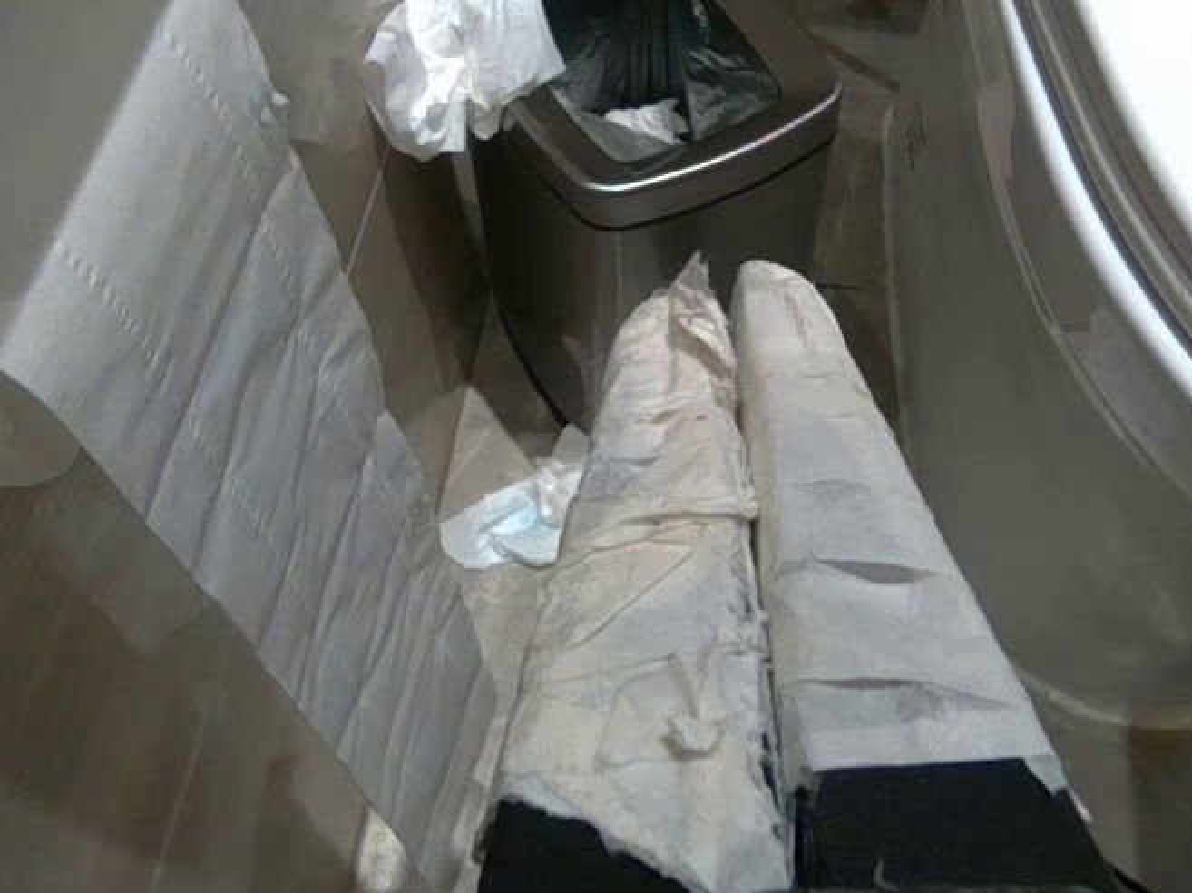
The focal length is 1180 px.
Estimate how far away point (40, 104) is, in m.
0.21
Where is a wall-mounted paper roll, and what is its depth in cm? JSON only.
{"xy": [40, 215], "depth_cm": 20.6}
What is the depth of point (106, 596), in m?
0.42
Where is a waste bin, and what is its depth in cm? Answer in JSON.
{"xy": [614, 202], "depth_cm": 65.5}
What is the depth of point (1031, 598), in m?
0.72
